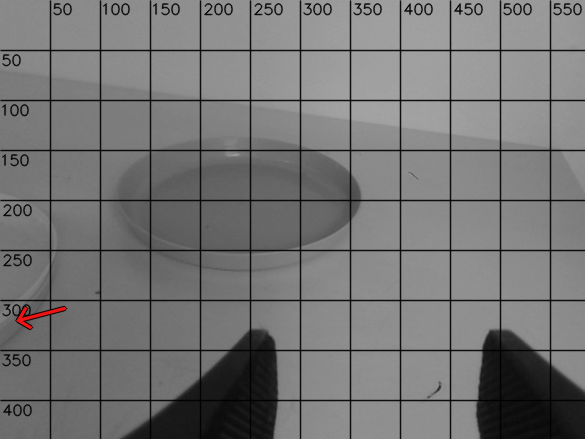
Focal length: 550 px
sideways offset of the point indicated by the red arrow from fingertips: 19.4 centimetres to the left.
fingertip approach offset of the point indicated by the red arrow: 16.9 centimetres.
